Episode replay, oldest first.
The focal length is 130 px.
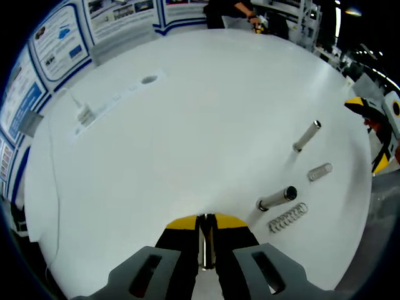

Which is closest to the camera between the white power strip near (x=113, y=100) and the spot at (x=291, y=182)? The spot at (x=291, y=182), by the look of it.
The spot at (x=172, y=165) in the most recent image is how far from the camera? 15.6 centimetres, roughly.
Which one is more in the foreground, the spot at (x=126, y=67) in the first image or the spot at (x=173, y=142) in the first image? The spot at (x=173, y=142) in the first image is closer to the camera.
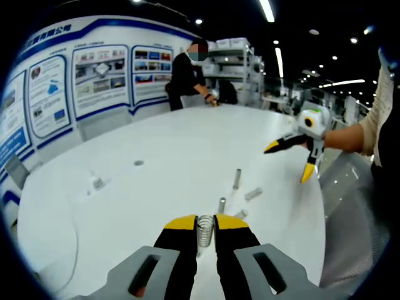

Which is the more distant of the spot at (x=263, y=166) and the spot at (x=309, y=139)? The spot at (x=263, y=166), by depth.
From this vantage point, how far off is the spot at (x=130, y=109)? I'd say 188.1 centimetres.
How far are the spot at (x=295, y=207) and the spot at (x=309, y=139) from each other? 17.9 centimetres
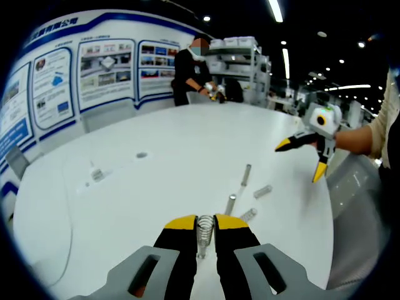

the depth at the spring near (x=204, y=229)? The spring near (x=204, y=229) sits about 11.1 centimetres away.
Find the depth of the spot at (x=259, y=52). Maybe 189.0 centimetres.
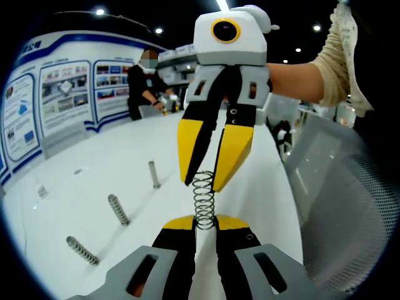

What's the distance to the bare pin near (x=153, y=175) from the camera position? Around 24.2 centimetres.
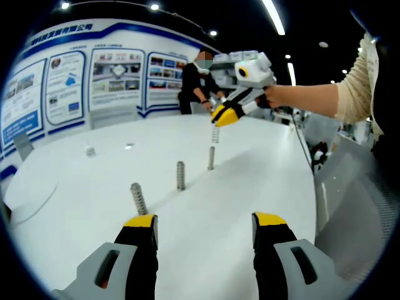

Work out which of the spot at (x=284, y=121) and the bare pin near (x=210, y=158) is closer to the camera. The bare pin near (x=210, y=158).
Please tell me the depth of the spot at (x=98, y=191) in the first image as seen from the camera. Close to 13.9 centimetres.
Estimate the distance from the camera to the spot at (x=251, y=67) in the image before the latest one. Estimated at 11.1 centimetres.
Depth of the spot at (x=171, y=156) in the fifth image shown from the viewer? That's 38.8 centimetres.
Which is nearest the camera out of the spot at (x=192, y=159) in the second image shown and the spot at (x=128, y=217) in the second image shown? Closer: the spot at (x=128, y=217) in the second image shown
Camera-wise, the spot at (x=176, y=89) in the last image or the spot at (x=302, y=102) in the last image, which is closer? That would be the spot at (x=302, y=102) in the last image.
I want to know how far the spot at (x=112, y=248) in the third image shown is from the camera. About 14.3 centimetres from the camera.
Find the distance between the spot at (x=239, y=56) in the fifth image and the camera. 205.2 centimetres from the camera.
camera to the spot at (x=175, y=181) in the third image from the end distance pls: Maybe 31.6 centimetres.
